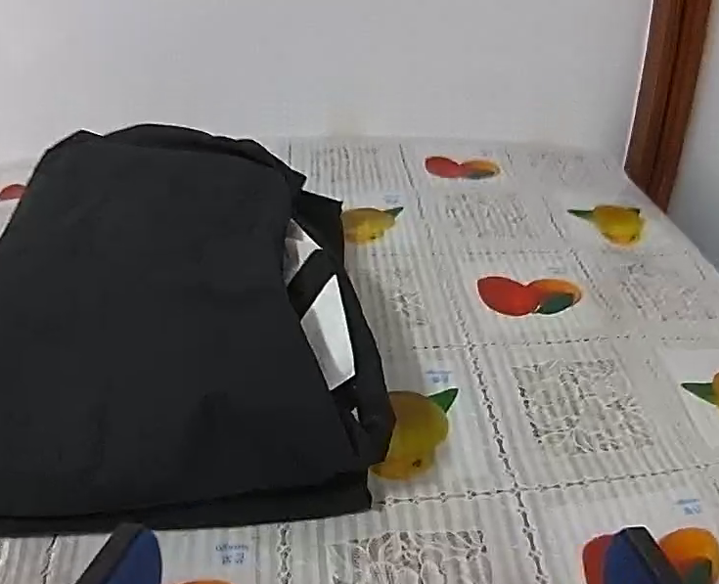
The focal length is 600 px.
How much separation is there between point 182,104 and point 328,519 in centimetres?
55.2

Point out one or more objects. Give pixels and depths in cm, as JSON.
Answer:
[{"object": "black strip", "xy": [359, 337], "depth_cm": 33.1}]

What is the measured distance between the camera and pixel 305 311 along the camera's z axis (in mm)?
337

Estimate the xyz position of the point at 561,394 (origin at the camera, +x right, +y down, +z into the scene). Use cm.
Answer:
(12.6, 6.2, 36.3)

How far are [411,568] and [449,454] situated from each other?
7.8cm

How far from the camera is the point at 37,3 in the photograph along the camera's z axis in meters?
0.589

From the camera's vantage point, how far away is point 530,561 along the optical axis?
0.268 metres

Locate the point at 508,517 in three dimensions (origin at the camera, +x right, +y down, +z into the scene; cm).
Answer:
(7.6, 11.4, 28.9)

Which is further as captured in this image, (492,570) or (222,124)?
(222,124)

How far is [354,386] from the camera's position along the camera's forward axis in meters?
0.299

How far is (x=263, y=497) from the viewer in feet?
0.940

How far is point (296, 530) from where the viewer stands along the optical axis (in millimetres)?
281

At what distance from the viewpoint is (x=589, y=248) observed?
1.671ft

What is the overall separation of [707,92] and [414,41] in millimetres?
342

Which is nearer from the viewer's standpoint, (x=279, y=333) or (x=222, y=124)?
(x=279, y=333)

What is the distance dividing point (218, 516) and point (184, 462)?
0.039 m

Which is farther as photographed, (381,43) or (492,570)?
(381,43)

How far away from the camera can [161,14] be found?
618mm
